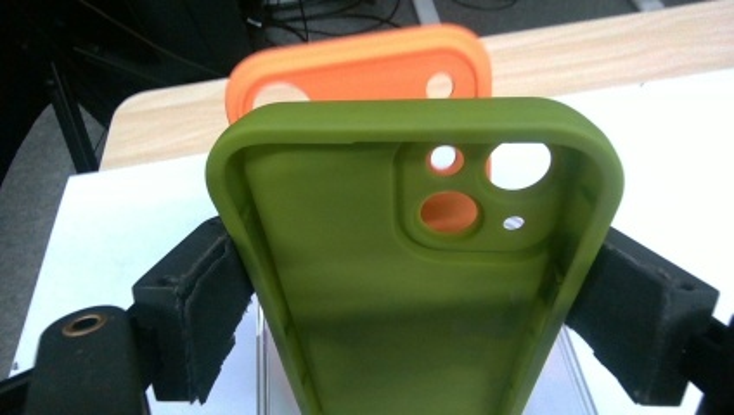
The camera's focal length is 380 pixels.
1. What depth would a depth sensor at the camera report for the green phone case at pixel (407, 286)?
about 90 mm
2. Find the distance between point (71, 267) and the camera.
about 224 mm
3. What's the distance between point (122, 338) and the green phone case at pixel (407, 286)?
about 58 mm
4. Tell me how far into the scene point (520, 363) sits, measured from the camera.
about 98 mm
